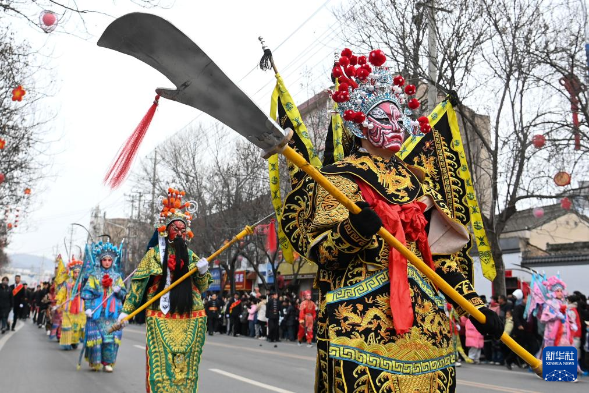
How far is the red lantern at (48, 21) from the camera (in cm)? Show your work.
Endpoints: (48, 10), (48, 33)
True size ≈ 26.6 cm
Size in the image = 33 - 10 = 23 px
Focal length ≈ 630 px
Depth = focal length * true size / size in the image = 630 * 26.6 / 23 = 728.6 cm
